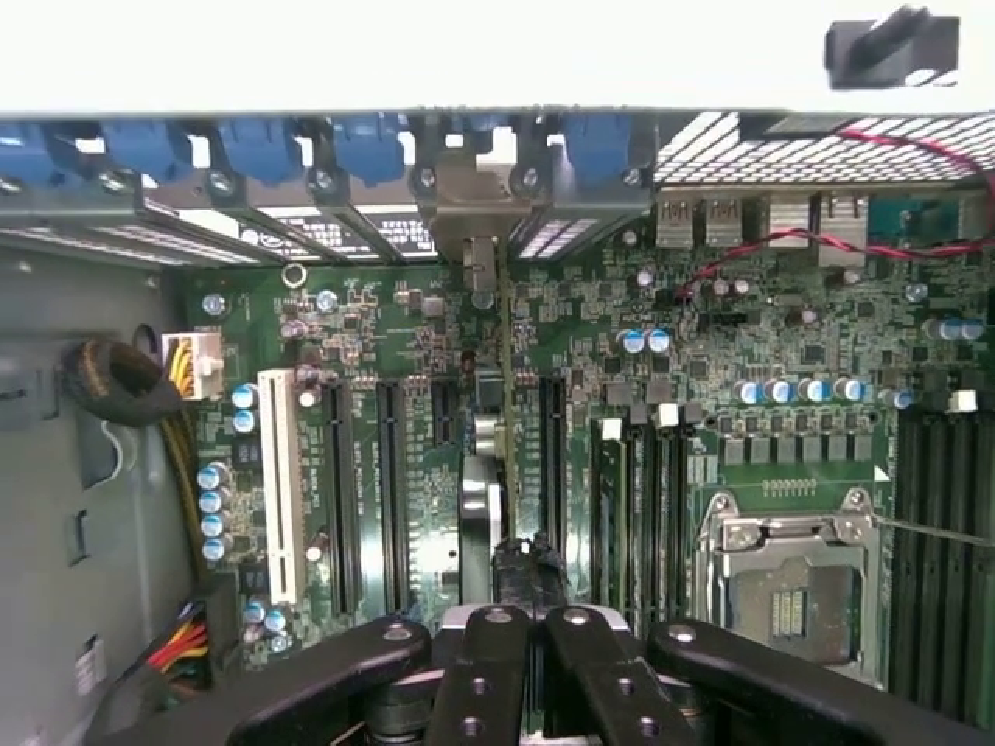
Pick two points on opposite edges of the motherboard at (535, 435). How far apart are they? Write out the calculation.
Physical size ~ 27.5 cm
Edge pixels: (200, 425), (899, 446)
Size in pixels = sqrt((899 - 200)**2 + (446 - 425)**2) = 699 px
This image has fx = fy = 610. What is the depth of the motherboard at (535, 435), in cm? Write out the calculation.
Depth = focal length * physical size / size in pixels = 610 * 27.5 / 699 = 24.0 cm
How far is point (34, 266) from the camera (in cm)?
15.8
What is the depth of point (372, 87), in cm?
7.9
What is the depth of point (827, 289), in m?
0.238
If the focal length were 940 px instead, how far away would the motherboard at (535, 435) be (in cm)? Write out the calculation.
Depth = focal length * physical size / size in pixels = 940 * 27.5 / 699 = 37.0 cm
